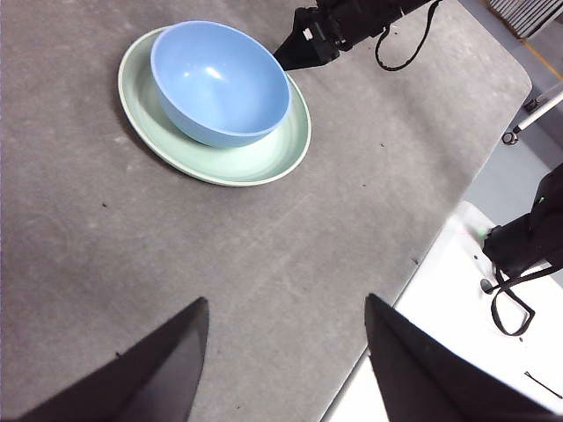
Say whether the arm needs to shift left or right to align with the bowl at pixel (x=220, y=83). Hmm, left.
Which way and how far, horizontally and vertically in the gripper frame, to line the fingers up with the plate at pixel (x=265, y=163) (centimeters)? To center the plate at pixel (x=265, y=163) on the tool axis, the gripper moves 2.6 centimeters to the left and 3.0 centimeters down.
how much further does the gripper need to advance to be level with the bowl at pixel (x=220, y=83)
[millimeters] That'd be 362 millimeters.
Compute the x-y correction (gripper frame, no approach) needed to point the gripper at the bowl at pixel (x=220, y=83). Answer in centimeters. Aligning the claw with the bowl at pixel (x=220, y=83) in the gripper's frame takes 7.6 centimeters to the left and 4.8 centimeters up.
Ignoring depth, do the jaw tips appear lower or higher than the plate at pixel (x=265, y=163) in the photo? In the photo, the jaw tips appear lower than the plate at pixel (x=265, y=163).
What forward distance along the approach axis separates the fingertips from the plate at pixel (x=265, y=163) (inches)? 12.2 inches more.
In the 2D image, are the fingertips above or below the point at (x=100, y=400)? The fingertips appear above the point at (x=100, y=400) in the 2D image.
